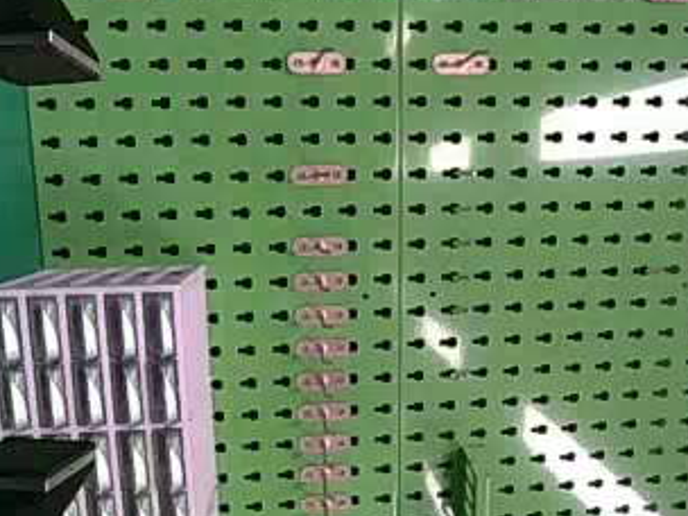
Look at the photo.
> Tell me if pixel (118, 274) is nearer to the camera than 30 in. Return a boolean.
true
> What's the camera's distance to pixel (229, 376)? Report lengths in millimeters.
about 708 mm
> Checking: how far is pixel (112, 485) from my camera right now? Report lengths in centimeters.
about 55.3 cm
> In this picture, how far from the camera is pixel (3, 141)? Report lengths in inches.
about 22.5 in
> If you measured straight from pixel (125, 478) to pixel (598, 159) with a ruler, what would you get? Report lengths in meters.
about 0.759 m
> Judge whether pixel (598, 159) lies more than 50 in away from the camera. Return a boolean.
false
